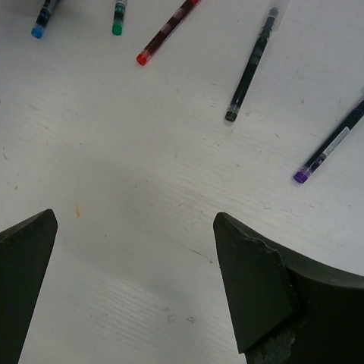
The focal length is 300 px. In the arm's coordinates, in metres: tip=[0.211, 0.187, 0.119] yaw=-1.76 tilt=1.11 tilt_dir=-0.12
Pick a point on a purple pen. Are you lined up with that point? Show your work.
Purple pen: at (339, 133)
Where the gripper would land if lowered straight down: (155, 233)
Gap right in the picture ≈ 0.152 m
Gap up in the picture ≈ 0.080 m
Picture right, in the arm's axes = (cos(yaw), sin(yaw)) = (cos(-1.76), sin(-1.76)) = (-0.188, -0.982)
Picture up, in the arm's axes = (-sin(yaw), cos(yaw)) = (0.982, -0.188)
Move = gap right × picture right + gap up × picture up = 0.152 × (-0.188, -0.982) + 0.080 × (0.982, -0.188) = (0.050, -0.164) m
New position = tip + move = (0.211, 0.187) + (0.050, -0.164) = (0.261, 0.023) m
Distance to move = √(0.050² + (-0.164)²) = 0.171 m
Lined up (within 0.02 m)? 0.171 ≥ 0.02, so no
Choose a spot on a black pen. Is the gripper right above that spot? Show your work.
Black pen: at (252, 68)
Where the gripper would land if lowered straight down: (155, 233)
Gap right in the picture ≈ 0.086 m
Gap up in the picture ≈ 0.142 m
Picture right, in the arm's axes = (cos(yaw), sin(yaw)) = (cos(-1.76), sin(-1.76)) = (-0.188, -0.982)
Picture up, in the arm's axes = (-sin(yaw), cos(yaw)) = (0.982, -0.188)
Move = gap right × picture right + gap up × picture up = 0.086 × (-0.188, -0.982) + 0.142 × (0.982, -0.188) = (0.123, -0.111) m
New position = tip + move = (0.211, 0.187) + (0.123, -0.111) = (0.334, 0.076) m
Distance to move = √(0.123² + (-0.111)²) = 0.166 m
Lined up (within 0.02 m)? 0.166 ≥ 0.02, so no
